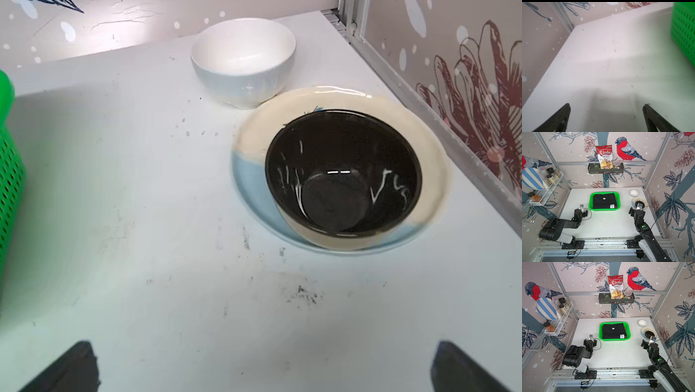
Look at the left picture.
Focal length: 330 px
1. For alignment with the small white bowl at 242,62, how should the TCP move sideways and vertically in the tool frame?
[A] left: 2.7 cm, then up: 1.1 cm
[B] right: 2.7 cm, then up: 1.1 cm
[A] left: 2.7 cm, then up: 1.1 cm
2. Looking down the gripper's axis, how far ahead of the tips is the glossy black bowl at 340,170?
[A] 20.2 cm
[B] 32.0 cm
[A] 20.2 cm
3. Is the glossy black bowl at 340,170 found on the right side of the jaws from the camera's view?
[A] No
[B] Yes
[B] Yes
